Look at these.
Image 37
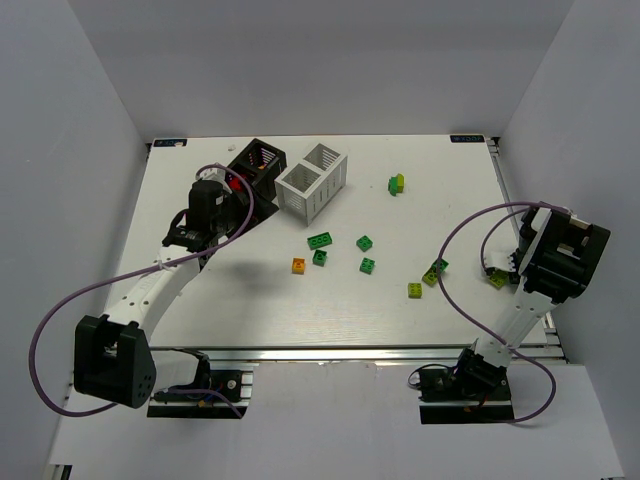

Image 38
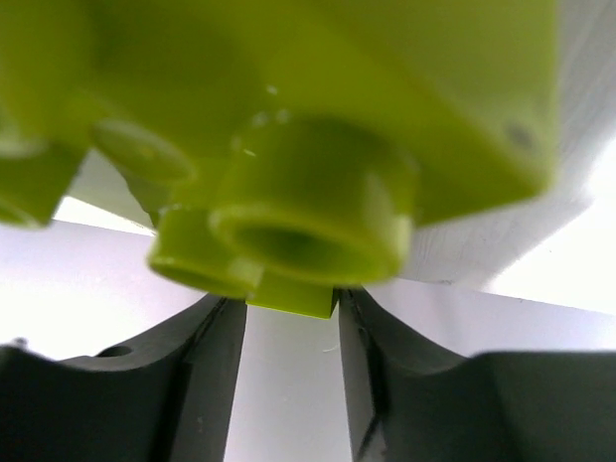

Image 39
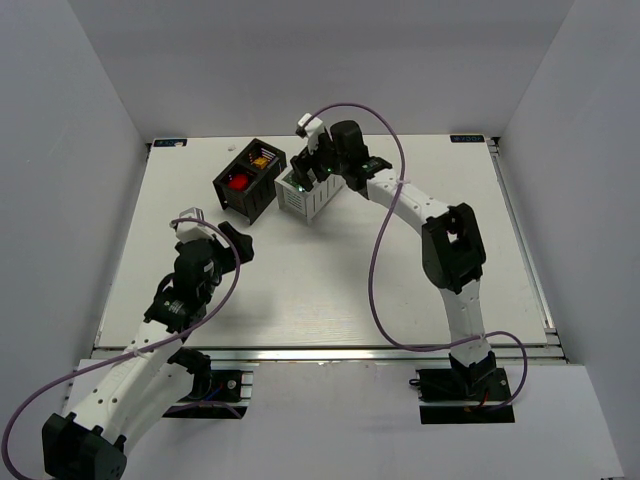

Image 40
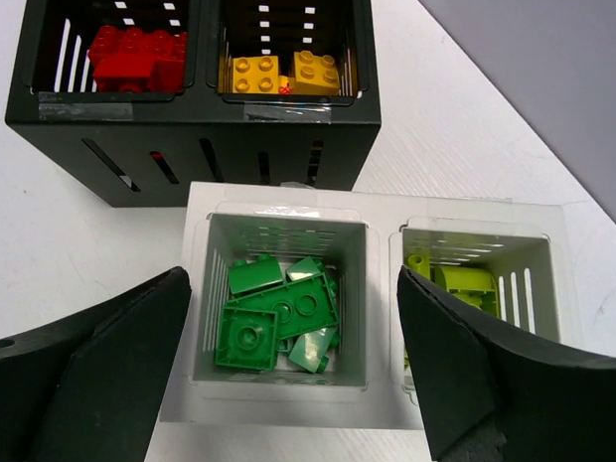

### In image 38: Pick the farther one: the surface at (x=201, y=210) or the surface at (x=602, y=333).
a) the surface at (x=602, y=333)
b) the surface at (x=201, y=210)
a) the surface at (x=602, y=333)

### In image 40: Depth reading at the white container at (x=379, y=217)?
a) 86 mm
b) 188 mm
b) 188 mm

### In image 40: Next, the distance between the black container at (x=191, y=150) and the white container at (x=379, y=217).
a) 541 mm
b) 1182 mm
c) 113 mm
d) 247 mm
c) 113 mm

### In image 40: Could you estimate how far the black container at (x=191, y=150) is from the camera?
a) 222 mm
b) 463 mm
a) 222 mm

